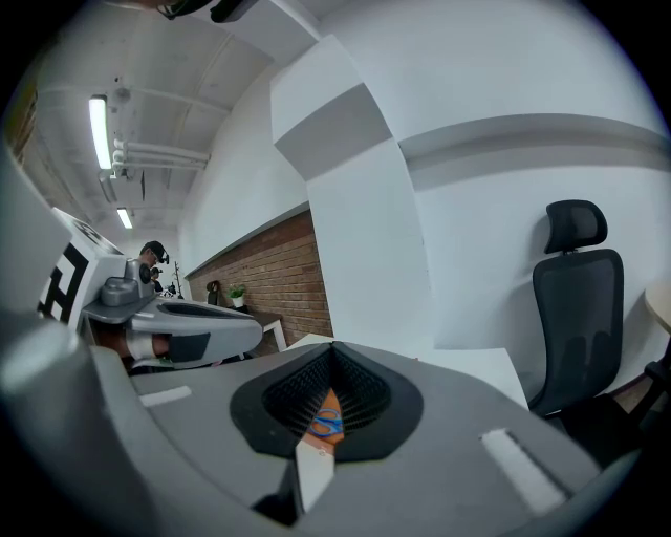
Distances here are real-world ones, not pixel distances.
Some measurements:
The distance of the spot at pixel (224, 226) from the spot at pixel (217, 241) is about 29.3 cm.
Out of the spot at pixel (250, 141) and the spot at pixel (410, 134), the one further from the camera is the spot at pixel (250, 141).
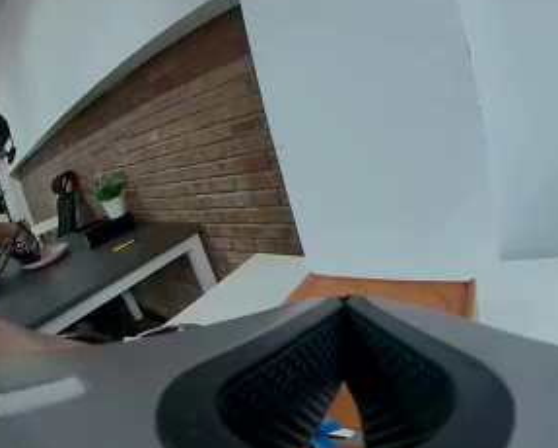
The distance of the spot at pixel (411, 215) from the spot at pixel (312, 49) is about 34.8 cm.
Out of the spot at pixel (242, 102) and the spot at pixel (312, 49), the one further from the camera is the spot at pixel (242, 102).
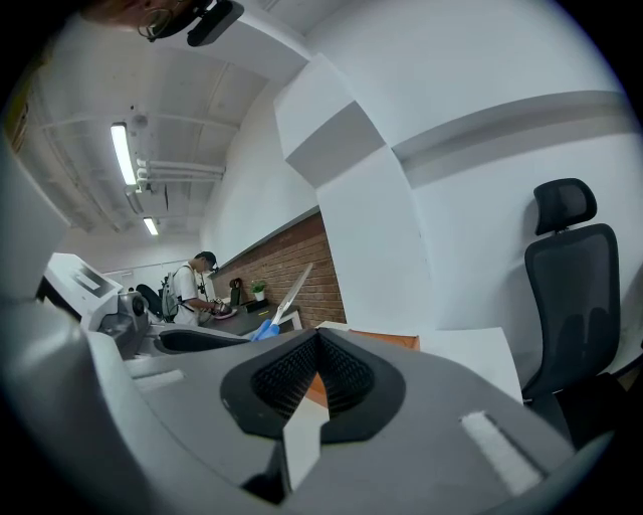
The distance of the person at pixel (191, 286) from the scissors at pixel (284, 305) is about 151.0 cm.
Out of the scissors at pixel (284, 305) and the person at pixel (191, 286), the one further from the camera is the person.
